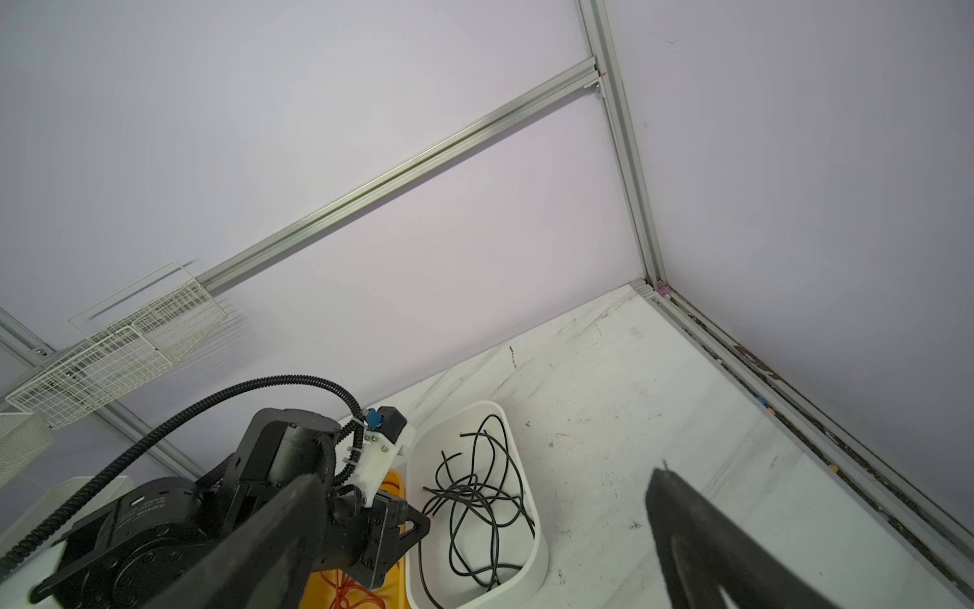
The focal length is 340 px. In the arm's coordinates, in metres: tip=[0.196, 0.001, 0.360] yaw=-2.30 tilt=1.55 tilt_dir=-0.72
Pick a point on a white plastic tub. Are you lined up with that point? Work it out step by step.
White plastic tub: pixel (441, 578)
Going straight down, the gripper lands: below the image
Gap right in the image ≈ -0.216 m
Gap up in the image ≈ 0.157 m
Image right, in the arm's axes = (cos(yaw), sin(yaw)) = (cos(-2.30), sin(-2.30)) = (-0.666, -0.746)
Image up, in the arm's axes = (-sin(yaw), cos(yaw)) = (0.746, -0.666)
Move = gap right × image right + gap up × image up = -0.216 × (-0.666, -0.746) + 0.157 × (0.746, -0.666) = (0.261, 0.057) m
Goal = tip + move = (0.196, 0.001) + (0.261, 0.057) = (0.457, 0.058) m
Distance to move = √(0.261² + 0.057²) = 0.267 m
Lined up (within 0.02 m)? 0.267 ≥ 0.02, so no
